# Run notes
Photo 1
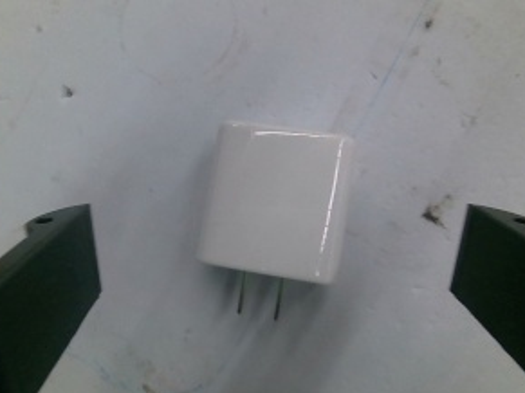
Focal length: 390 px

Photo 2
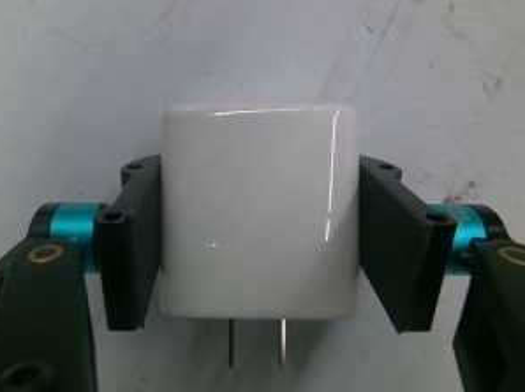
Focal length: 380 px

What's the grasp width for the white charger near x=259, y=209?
Best guess: 4.2 centimetres.
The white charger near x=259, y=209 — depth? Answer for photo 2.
Maybe 8.0 centimetres.
